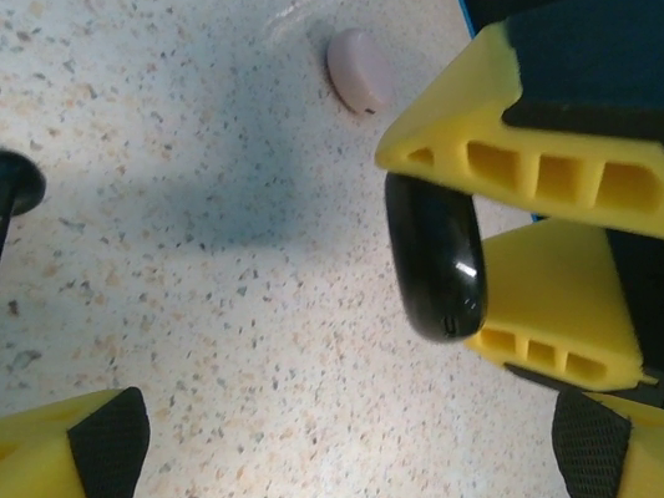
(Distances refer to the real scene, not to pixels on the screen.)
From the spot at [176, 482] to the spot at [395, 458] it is 4.4 inches.
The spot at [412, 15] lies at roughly 16.7 inches from the camera.
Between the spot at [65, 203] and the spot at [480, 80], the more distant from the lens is the spot at [65, 203].
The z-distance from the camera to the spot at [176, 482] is 5.2 inches.
